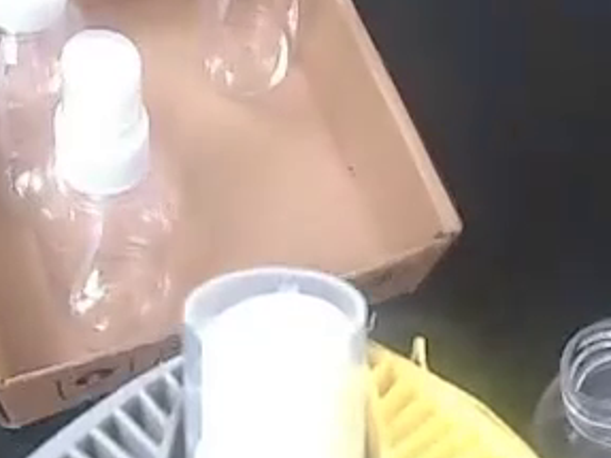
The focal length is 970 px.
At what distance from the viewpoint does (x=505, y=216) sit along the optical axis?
0.382 metres

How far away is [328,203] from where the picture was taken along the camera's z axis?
0.375 m

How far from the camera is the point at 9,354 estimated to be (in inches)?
12.62

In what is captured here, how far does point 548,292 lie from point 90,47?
21.7cm

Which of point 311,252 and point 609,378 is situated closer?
point 609,378

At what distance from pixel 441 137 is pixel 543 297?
7.7 centimetres

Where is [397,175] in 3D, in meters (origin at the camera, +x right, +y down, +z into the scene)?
(0.033, -0.019, 0.346)

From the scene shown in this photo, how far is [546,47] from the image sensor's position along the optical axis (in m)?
0.422

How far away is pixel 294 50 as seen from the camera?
1.313 feet

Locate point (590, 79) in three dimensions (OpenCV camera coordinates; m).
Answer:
(0.124, -0.065, 0.417)

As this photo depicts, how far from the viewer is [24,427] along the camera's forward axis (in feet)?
1.068

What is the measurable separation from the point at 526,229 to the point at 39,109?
190mm

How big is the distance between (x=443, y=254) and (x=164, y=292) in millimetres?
101

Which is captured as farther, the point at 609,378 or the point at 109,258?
the point at 109,258

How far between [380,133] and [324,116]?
0.153ft

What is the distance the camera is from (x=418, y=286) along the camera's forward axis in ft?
1.194

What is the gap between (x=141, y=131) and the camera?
0.241 m

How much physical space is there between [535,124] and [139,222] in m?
0.197

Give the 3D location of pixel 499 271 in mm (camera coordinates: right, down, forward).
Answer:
(75, 16, 372)

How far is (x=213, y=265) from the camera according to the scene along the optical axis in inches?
14.01
